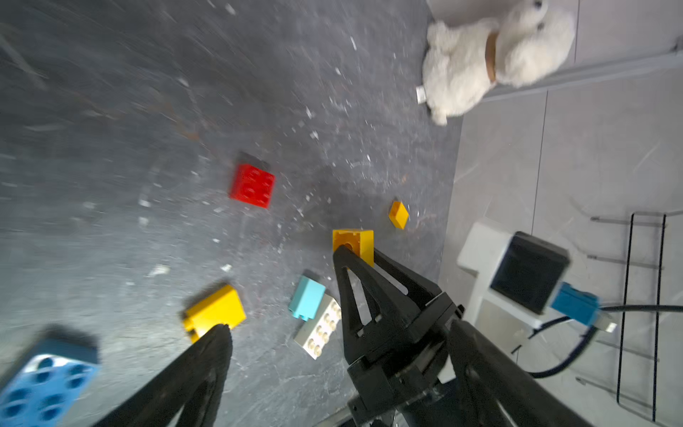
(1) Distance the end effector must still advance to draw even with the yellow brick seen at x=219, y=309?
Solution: 8.5 centimeters.
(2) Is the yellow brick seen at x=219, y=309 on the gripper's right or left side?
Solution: Left, that's it.
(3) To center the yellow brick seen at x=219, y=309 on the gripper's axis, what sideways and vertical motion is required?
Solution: Shift 10.6 centimeters left and 8.2 centimeters down.
